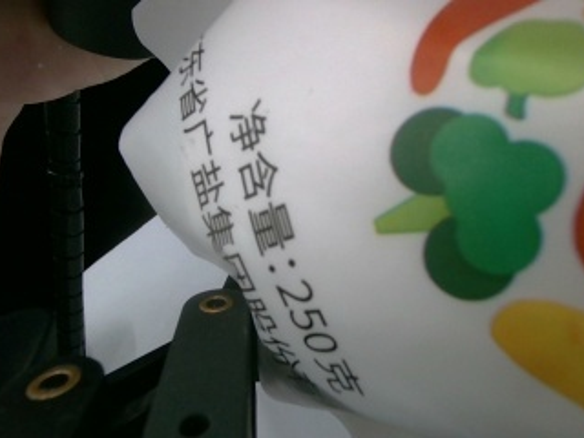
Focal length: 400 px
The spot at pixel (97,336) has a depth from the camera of 29 cm.
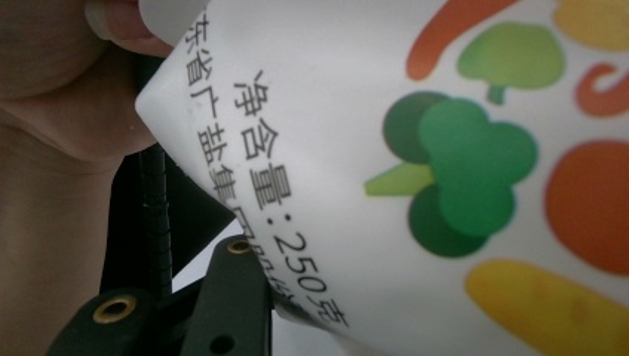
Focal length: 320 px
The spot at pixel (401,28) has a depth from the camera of 5 cm.
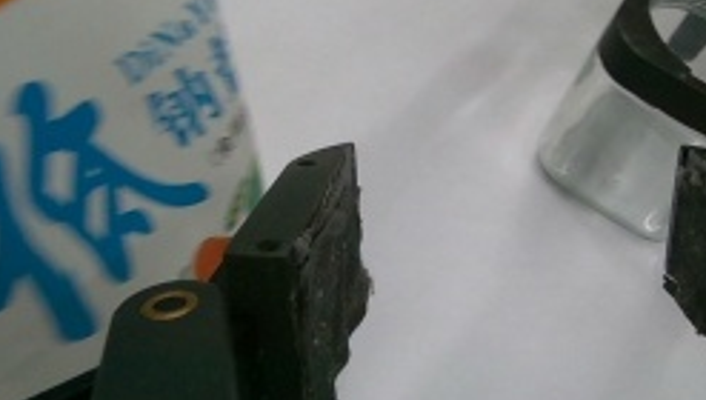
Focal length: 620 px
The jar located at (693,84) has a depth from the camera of 18 cm.
